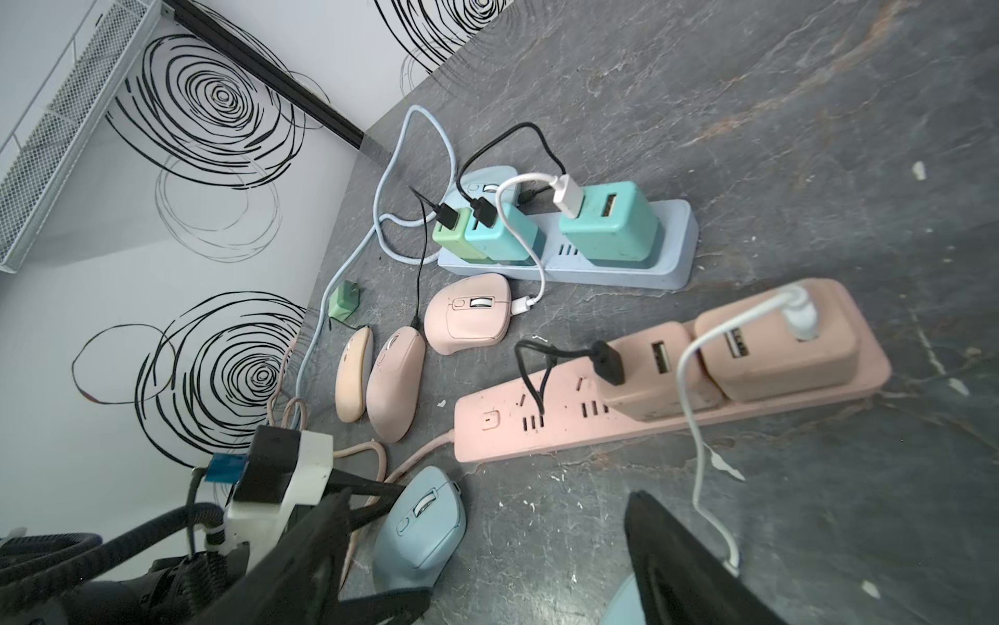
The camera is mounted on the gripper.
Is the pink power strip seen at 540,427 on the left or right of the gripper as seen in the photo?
Right, no doubt.
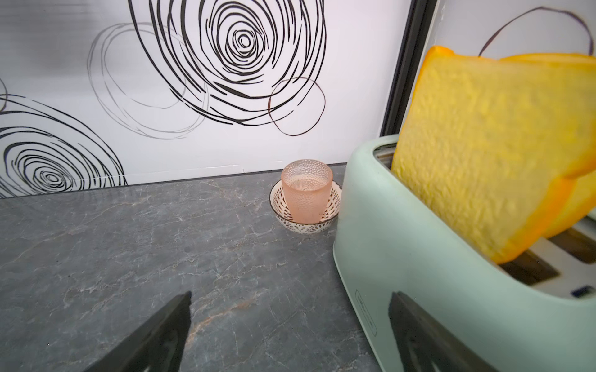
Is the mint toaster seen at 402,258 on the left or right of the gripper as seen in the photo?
Right, no doubt.
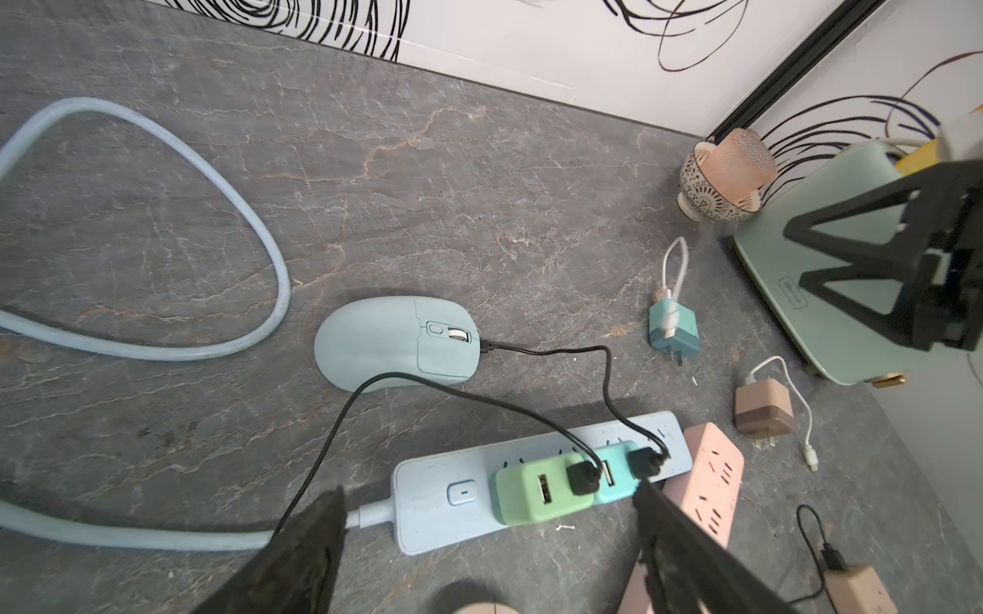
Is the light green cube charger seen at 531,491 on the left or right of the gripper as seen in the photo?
Right, no doubt.
